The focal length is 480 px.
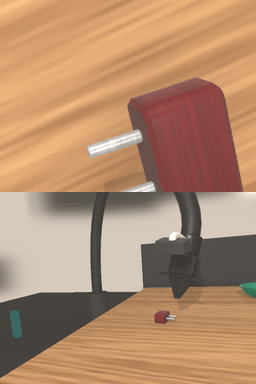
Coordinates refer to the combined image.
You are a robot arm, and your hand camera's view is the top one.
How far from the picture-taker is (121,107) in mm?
166

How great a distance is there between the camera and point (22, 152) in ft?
0.523

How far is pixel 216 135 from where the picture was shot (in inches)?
6.02

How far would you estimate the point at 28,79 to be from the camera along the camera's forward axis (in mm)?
156

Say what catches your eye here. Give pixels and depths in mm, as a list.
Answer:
- charger (179,150): 151 mm

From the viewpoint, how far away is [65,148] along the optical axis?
0.163 m
